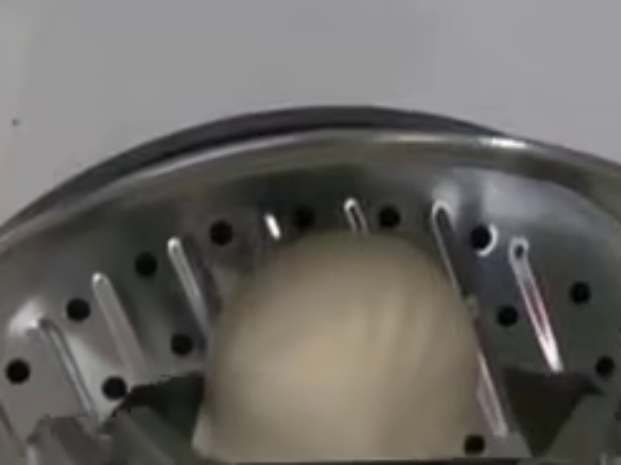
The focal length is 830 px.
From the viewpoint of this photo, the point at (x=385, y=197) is 236 mm away.
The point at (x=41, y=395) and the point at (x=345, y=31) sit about 214 mm from each other.
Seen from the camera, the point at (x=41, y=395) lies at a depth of 238 mm.
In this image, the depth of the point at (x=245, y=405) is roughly 203 mm.
